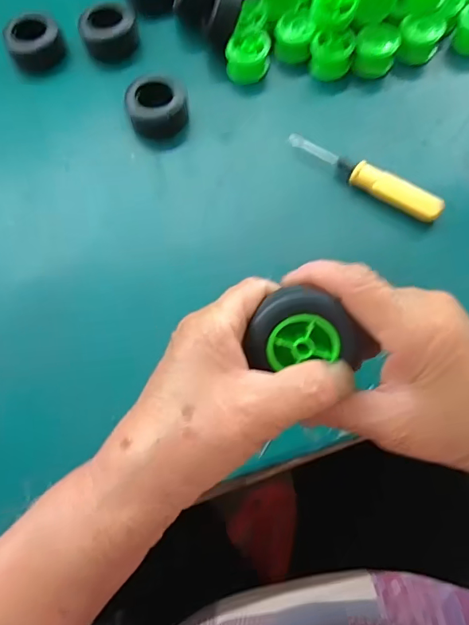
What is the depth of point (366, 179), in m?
0.33
